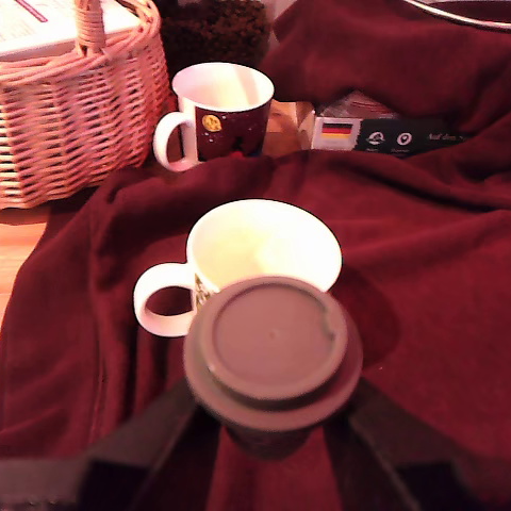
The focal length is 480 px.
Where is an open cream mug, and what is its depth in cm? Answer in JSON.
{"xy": [263, 250], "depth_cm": 30.3}
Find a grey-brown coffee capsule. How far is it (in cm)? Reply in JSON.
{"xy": [272, 346], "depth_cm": 9.3}
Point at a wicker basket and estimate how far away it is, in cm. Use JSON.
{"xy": [32, 118], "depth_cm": 32.0}
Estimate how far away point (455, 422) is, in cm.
27.8
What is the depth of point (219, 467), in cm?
24.8
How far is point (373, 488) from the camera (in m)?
0.082
